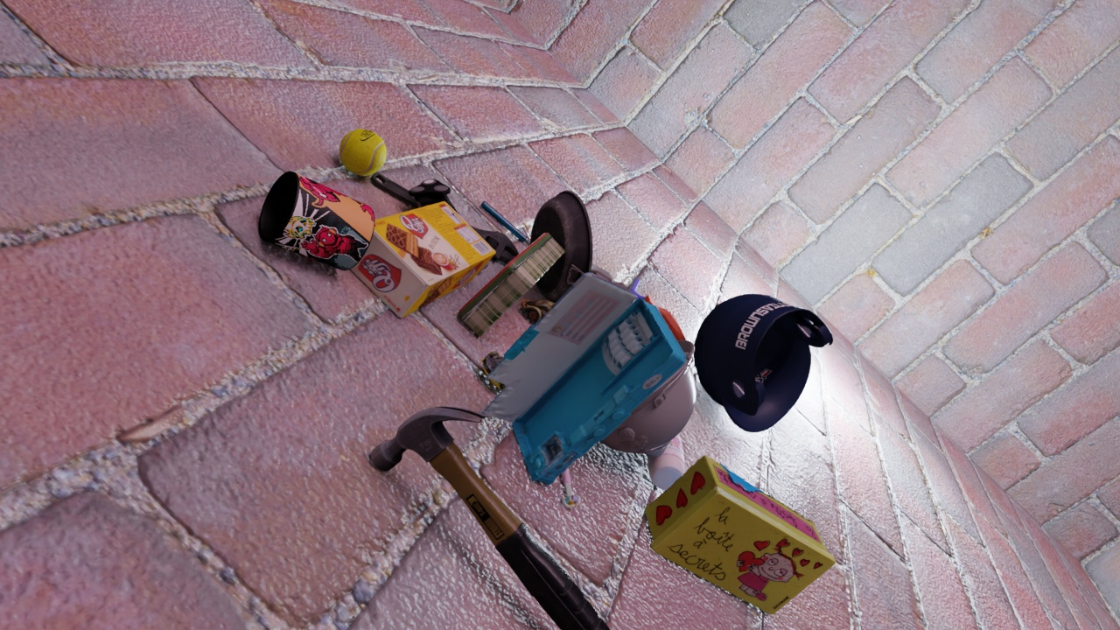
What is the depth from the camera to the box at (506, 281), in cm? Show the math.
Edge pixels: (466, 327), (556, 241)
True span across the view ~ 17.4 cm
Apparent span = sqrt((556 - 466)**2 + (327 - 241)**2) = 124 px
Focal length ~ 800 px
Depth = focal length * true span / apparent span = 800 * 17.4 / 124 = 112.3 cm
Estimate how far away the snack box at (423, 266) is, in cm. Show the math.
Edge pixels: (458, 213), (377, 296)
True span across the view ~ 15.2 cm
Apparent span = sqrt((458 - 377)**2 + (296 - 213)**2) = 116 px
Depth = focal length * true span / apparent span = 800 * 15.2 / 116 = 104.8 cm
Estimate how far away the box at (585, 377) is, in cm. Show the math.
Edge pixels: (530, 477), (688, 342)
True span across the view ~ 22.6 cm
Apparent span = sqrt((688 - 530)**2 + (477 - 342)**2) = 208 px
Depth = focal length * true span / apparent span = 800 * 22.6 / 208 = 86.9 cm
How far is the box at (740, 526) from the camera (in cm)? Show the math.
Edge pixels: (662, 492), (808, 585)
True span across the view ~ 22.0 cm
Apparent span = sqrt((808 - 662)**2 + (585 - 492)**2) = 173 px
Depth = focal length * true span / apparent span = 800 * 22.0 / 173 = 101.7 cm
